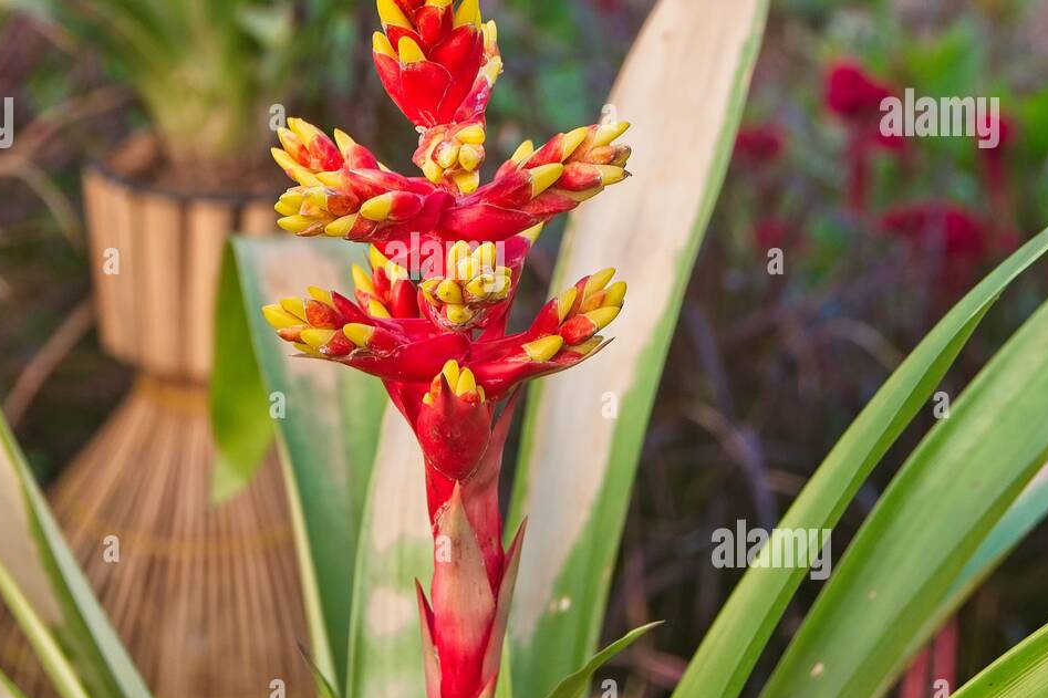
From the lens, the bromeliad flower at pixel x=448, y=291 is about 74.3 cm away.
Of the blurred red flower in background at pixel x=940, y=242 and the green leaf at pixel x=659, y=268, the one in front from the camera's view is the green leaf.
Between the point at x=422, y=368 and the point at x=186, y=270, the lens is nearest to the point at x=422, y=368.
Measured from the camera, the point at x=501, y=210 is 75.3 cm away.
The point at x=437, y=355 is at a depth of 76.1 cm.
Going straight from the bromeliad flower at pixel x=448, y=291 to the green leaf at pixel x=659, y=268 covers 19.9 cm.
